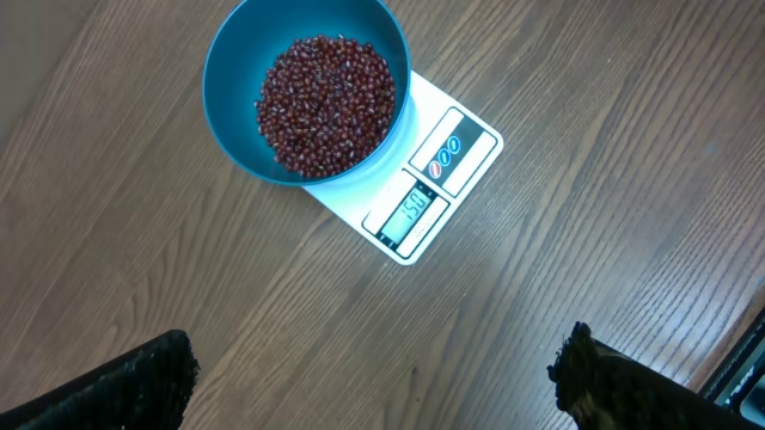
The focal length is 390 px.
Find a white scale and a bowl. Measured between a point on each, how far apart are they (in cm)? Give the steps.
White scale: at (397, 198), depth ~ 36.5 cm
Bowl: at (264, 25), depth ~ 33.4 cm
Gap in the image plane ~ 18.9 cm
Depth gap = 36.5 - 33.4 = 3.1 cm
Distance = sqrt(gap in the image plane**2 + depth gap**2) = sqrt(18.9**2 + 3.1**2) = 19.2 cm
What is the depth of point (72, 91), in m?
0.449
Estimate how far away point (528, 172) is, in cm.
36.7
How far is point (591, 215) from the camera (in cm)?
35.6
